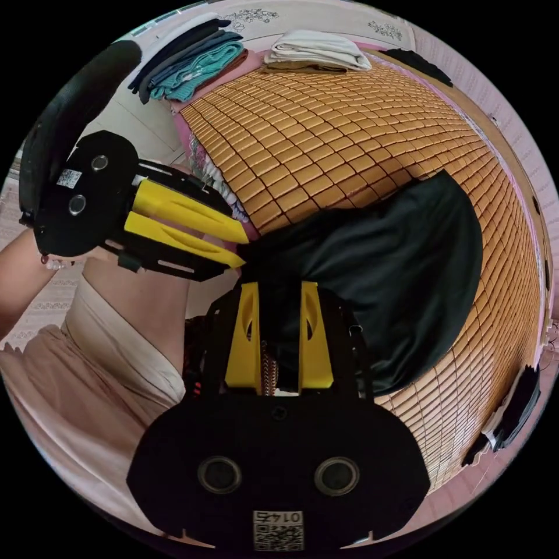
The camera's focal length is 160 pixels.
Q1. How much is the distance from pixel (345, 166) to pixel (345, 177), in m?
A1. 0.014 metres

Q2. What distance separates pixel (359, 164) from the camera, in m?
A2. 0.137 metres

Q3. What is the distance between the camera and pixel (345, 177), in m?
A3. 0.144 metres

